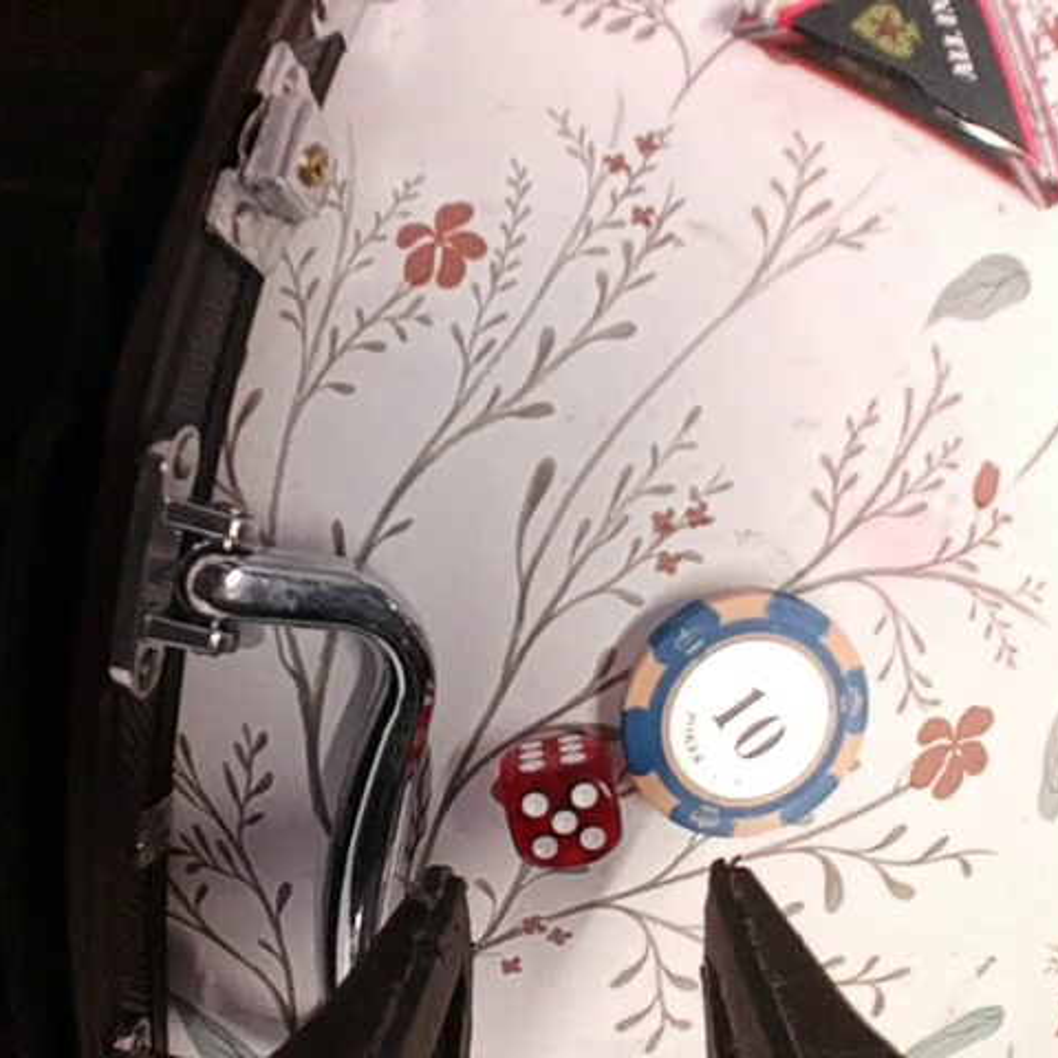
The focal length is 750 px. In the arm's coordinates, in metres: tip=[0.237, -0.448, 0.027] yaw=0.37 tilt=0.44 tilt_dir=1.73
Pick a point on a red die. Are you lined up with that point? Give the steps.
Red die: at (556, 792)
Spot straight below the gripper: (582, 867)
Gap right in the picture ≈ -0.004 m
Gap up in the picture ≈ 0.012 m
Picture right, in the arm's axes = (cos(yaw), sin(yaw)) = (cos(0.37), sin(0.37)) = (0.932, 0.362)
Picture up, in the arm's axes = (-sin(yaw), cos(yaw)) = (-0.362, 0.932)
Move = gap right · picture right + gap up · picture up = -0.004 · (0.932, 0.362) + 0.012 · (-0.362, 0.932) = (-0.008, 0.010) m
Goal = tip + move = (0.237, -0.448) + (-0.008, 0.010) = (0.229, -0.438) m
Length of the move = √((-0.008)² + 0.010²) = 0.013 m
Lined up (within 0.02 m)? 0.013 < 0.02, so yes
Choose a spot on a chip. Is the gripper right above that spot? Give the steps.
Chip: at (748, 693)
Spot straight below the gripper: (582, 867)
Gap right in the picture ≈ 0.026 m
Gap up in the picture ≈ 0.025 m
Picture right, in the arm's axes = (cos(yaw), sin(yaw)) = (cos(0.37), sin(0.37)) = (0.932, 0.362)
Picture up, in the arm's axes = (-sin(yaw), cos(yaw)) = (-0.362, 0.932)
Move = gap right · picture right + gap up · picture up = 0.026 · (0.932, 0.362) + 0.025 · (-0.362, 0.932) = (0.015, 0.033) m
Goal = tip + move = (0.237, -0.448) + (0.015, 0.033) = (0.252, -0.415) m
Length of the move = √(0.015² + 0.033²) = 0.036 m
Lined up (within 0.02 m)? 0.036 ≥ 0.02, so no
